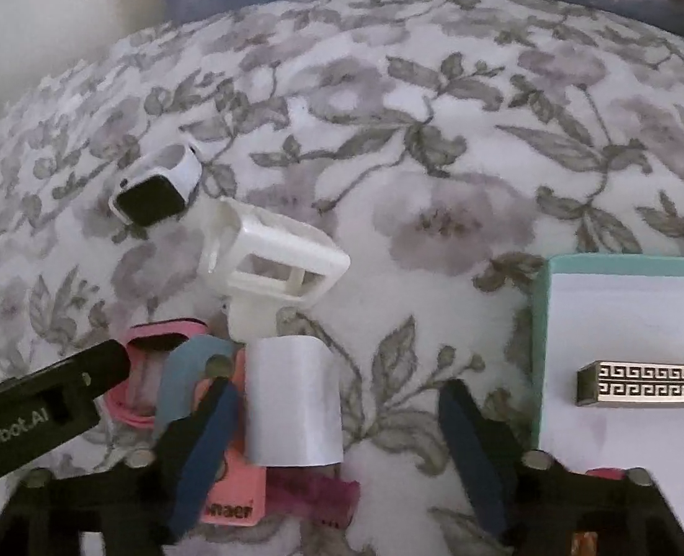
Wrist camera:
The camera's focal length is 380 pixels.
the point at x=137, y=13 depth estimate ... 14.7 inches
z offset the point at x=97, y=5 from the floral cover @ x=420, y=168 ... 6.6 inches
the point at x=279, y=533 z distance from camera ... 5.0 inches
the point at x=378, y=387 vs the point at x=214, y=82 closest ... The point at x=378, y=387
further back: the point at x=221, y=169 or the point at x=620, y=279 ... The point at x=221, y=169
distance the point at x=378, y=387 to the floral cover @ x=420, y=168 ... 4.2 inches
